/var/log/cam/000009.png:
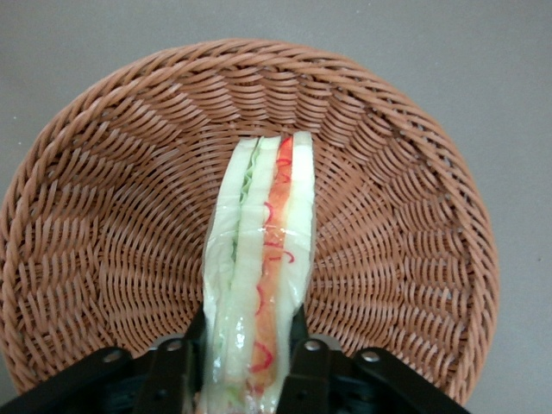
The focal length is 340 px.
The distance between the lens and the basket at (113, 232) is 23.0 centimetres.
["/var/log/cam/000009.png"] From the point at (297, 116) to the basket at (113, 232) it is 14.7 centimetres.
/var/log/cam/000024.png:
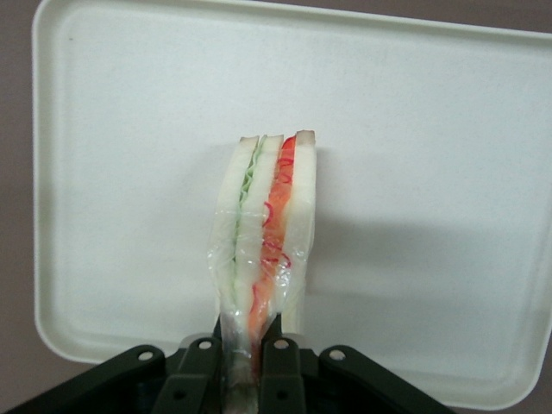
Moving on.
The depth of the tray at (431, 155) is 23.4 centimetres.
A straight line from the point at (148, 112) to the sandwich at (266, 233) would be 15.1 centimetres long.
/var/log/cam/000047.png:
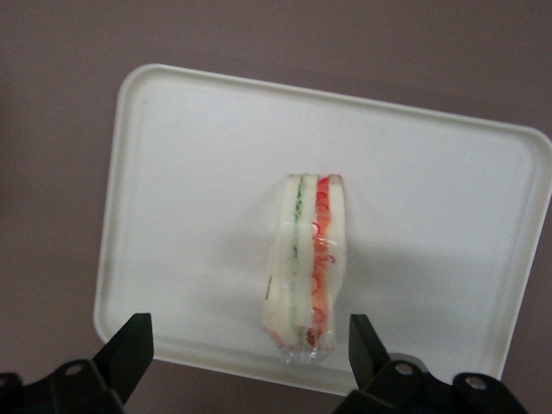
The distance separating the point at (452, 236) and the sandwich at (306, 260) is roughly 14.7 centimetres.
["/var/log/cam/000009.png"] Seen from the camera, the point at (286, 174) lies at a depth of 18.2 centimetres.
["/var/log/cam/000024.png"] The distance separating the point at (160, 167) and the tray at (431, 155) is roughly 19.3 centimetres.
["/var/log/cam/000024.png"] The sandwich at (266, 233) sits 14.1 centimetres from the camera.
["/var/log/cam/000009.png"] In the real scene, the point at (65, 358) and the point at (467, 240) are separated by 25.8 centimetres, point to point.
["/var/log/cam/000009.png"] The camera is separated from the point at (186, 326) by 23.6 centimetres.
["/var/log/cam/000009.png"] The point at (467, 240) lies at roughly 18.6 centimetres from the camera.
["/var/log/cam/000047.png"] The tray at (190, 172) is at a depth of 30.5 centimetres.
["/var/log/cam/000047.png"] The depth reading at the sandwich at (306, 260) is 24.3 centimetres.
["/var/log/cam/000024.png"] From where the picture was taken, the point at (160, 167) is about 24.2 centimetres away.
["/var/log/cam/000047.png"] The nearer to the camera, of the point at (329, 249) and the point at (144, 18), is the point at (329, 249).
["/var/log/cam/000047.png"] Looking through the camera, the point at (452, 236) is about 29.8 centimetres away.
